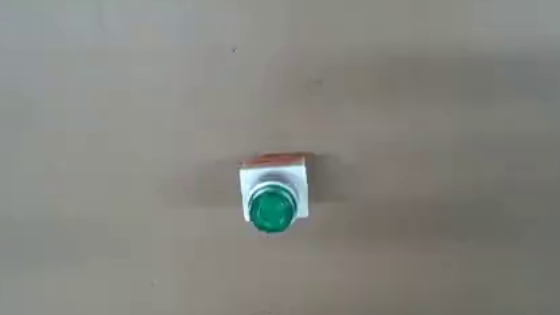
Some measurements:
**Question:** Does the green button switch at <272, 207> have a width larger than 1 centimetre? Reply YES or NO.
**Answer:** YES

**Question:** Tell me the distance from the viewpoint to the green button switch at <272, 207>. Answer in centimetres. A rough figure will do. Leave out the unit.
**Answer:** 26

